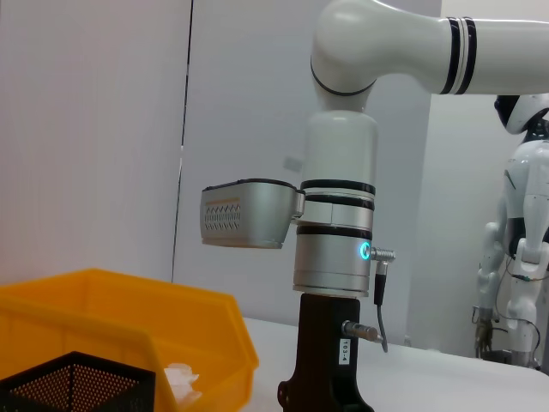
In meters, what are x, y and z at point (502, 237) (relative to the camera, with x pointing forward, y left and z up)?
(2.210, -0.977, -0.123)

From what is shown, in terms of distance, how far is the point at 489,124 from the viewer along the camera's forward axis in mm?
2453

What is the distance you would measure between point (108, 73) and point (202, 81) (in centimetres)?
23.5

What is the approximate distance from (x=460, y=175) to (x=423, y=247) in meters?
0.389

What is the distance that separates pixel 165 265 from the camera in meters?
0.897

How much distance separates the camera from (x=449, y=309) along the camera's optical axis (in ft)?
8.373

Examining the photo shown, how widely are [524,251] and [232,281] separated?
128.3 cm

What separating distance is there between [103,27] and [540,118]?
1.748 meters

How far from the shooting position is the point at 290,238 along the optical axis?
86.8 cm

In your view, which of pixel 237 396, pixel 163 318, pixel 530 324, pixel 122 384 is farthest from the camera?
pixel 530 324

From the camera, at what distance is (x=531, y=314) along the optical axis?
172.1 centimetres

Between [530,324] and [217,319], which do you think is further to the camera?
[530,324]

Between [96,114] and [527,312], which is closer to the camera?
[96,114]

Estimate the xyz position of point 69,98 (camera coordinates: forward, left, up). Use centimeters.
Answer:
(61.5, 23.2, 12.8)

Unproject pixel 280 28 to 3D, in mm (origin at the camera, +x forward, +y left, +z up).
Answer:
(857, -20, 293)

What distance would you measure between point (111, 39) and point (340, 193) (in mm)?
445

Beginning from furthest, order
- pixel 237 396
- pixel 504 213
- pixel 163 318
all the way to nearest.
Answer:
pixel 504 213 > pixel 163 318 > pixel 237 396

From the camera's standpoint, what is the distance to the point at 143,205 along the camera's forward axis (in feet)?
2.629

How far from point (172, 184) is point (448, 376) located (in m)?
0.516

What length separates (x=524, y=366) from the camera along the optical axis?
1713mm

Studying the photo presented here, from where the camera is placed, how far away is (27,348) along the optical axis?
0.453 metres

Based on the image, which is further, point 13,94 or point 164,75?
point 164,75

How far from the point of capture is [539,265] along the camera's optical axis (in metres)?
1.742
